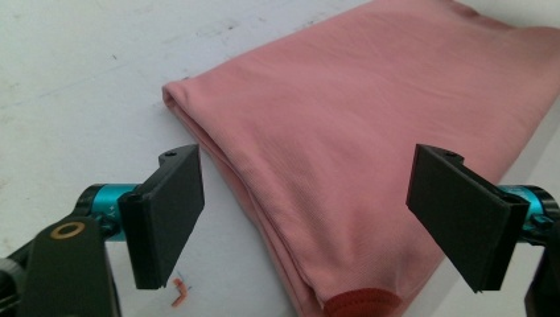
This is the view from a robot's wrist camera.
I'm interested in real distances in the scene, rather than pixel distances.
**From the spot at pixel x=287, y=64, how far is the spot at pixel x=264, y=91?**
About 4.0 centimeters.

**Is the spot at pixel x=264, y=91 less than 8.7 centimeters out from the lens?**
no

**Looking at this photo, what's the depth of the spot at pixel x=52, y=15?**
Roughly 22.8 centimeters from the viewpoint.

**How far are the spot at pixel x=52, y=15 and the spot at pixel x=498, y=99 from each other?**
Best guess: 35.1 centimeters.

